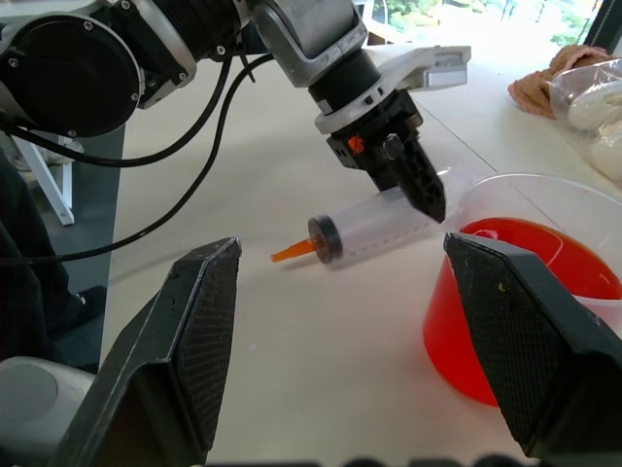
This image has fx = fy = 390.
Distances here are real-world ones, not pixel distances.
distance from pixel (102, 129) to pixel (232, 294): 17.7 cm
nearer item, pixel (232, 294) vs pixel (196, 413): Pixel (196, 413)
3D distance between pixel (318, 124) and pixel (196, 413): 21.2 cm
